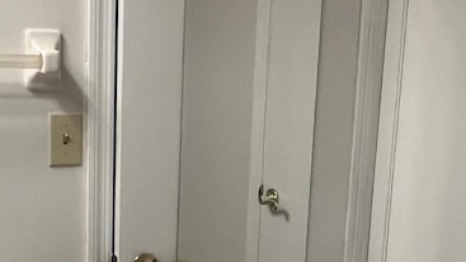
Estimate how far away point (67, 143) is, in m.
1.521
